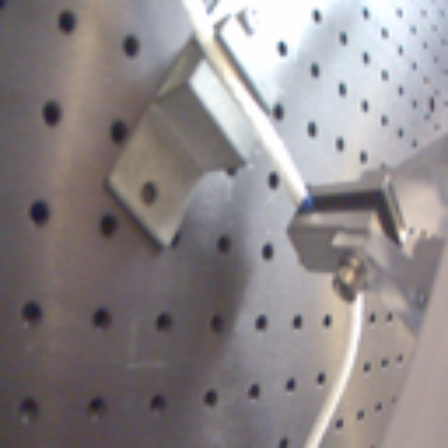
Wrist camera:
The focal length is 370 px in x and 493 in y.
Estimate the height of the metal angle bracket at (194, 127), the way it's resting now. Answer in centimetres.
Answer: 2.8 cm
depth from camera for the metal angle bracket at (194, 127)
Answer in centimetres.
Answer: 12.4 cm
